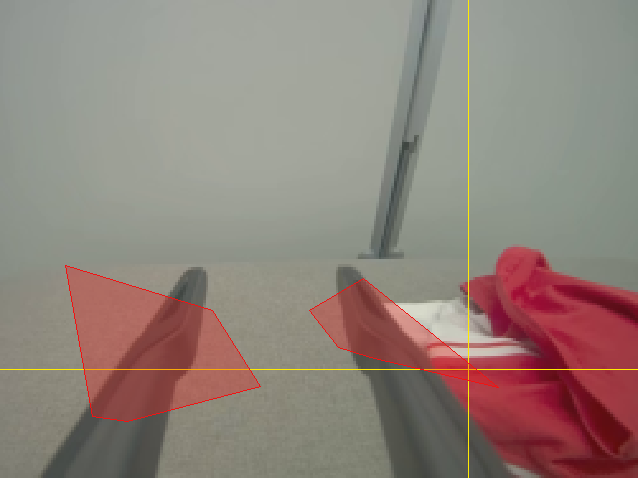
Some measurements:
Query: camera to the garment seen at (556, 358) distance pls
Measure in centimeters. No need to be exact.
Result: about 22 centimeters
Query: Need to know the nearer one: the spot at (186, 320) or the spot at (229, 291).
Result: the spot at (186, 320)
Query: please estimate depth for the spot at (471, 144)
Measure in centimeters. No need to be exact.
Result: about 75 centimeters
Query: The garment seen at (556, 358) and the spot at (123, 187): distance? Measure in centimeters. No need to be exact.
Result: about 68 centimeters
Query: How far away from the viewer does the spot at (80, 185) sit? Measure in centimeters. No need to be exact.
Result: about 58 centimeters
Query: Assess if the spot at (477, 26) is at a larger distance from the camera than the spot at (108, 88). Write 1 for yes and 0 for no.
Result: 1
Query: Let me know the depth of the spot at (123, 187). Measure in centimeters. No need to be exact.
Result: about 60 centimeters
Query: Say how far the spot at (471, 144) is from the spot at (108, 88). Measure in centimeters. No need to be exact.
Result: about 72 centimeters
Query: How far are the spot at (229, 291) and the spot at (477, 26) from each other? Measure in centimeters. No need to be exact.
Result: about 67 centimeters
